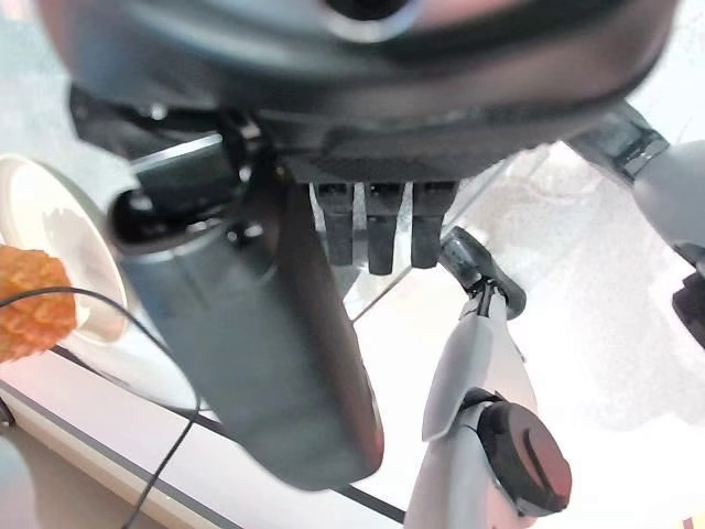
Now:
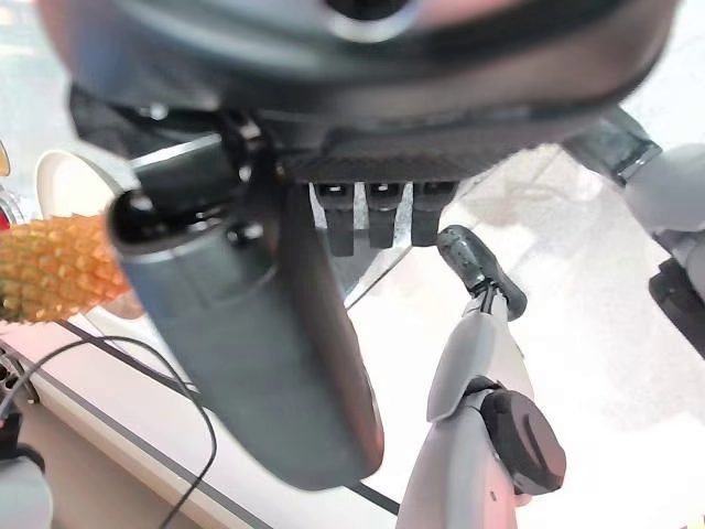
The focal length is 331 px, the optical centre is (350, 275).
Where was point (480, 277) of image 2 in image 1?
[477, 276]
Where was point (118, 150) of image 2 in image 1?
on the gripper
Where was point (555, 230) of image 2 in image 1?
[554, 225]
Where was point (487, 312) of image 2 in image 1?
[484, 315]
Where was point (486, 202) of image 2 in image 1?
[481, 197]
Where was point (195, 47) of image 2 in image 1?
on the gripper
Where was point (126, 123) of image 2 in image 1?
on the gripper
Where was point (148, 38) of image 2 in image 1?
on the gripper
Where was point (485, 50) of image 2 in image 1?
on the gripper
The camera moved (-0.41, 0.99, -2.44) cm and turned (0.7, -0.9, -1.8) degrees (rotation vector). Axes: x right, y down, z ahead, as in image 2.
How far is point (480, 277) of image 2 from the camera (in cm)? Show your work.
Same point in image 1: (477, 276)
Lens distortion: small
Without the rotation = (477, 276) rotated by (-0.7, 0.9, 1.8) degrees = (483, 284)
Disparity in y = 284 - 277 = 7 px, too small to triangulate
Estimated depth ≈ 59.8 cm
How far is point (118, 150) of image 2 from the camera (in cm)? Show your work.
Same point in image 1: it moves with the camera, so can't triangulate
Estimated depth ≈ 5.0 cm
